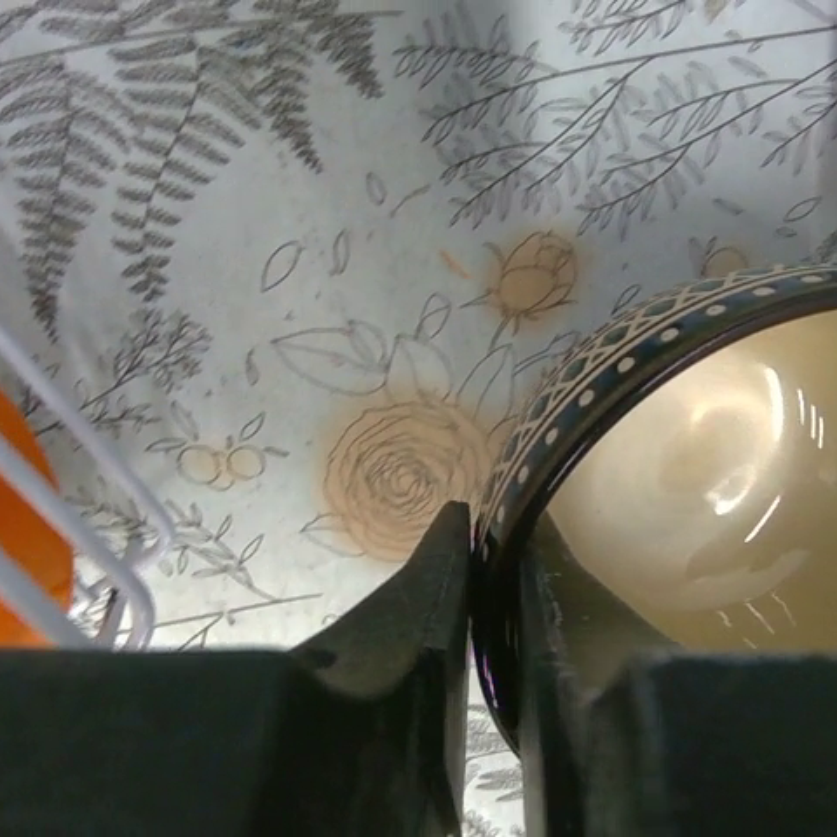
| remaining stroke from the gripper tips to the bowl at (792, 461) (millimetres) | 19 |
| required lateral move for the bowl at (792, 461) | right |
